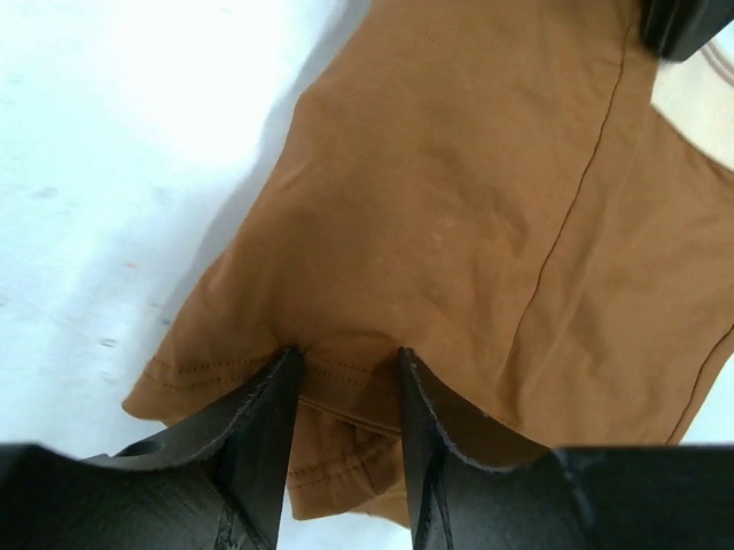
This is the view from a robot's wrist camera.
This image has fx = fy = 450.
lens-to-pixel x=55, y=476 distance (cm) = 3.5
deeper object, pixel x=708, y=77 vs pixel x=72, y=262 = pixel x=708, y=77
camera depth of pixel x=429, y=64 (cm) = 13.7
